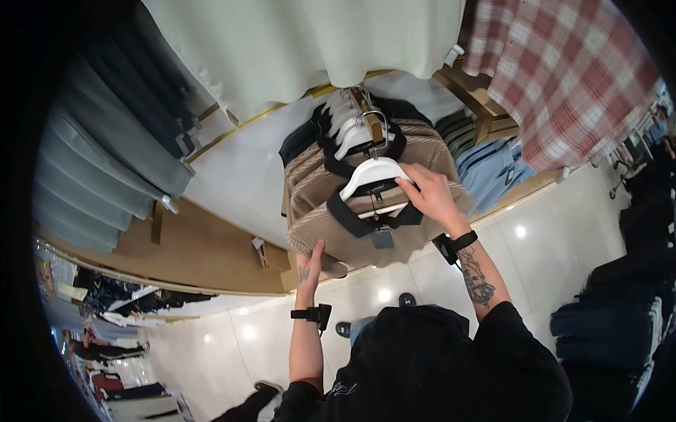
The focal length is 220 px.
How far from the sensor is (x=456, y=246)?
1.334 feet

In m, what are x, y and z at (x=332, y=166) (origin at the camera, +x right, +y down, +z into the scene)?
(-0.070, -0.124, 0.502)

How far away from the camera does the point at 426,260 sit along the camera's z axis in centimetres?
145.1

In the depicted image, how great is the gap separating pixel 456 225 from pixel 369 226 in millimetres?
190

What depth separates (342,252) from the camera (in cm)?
61.8

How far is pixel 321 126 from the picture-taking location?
532 millimetres

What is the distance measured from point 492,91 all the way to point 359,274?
4.306 ft

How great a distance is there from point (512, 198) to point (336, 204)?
1865 millimetres

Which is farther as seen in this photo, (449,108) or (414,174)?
(449,108)

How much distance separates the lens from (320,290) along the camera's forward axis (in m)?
1.50

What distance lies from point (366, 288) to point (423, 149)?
1184mm

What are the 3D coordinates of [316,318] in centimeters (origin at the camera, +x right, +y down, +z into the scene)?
(-10.9, 24.0, 47.1)

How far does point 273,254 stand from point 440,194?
1.26 metres

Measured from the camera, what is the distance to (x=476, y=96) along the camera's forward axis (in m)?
0.40

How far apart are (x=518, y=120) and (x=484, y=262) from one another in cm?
28.9

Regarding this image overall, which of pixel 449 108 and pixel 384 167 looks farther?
pixel 449 108

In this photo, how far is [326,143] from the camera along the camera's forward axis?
1.634 ft

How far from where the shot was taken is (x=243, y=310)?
1497 millimetres

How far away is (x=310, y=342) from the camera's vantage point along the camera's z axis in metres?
0.42

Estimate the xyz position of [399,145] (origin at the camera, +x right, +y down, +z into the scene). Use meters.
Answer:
(0.090, -0.177, 0.495)
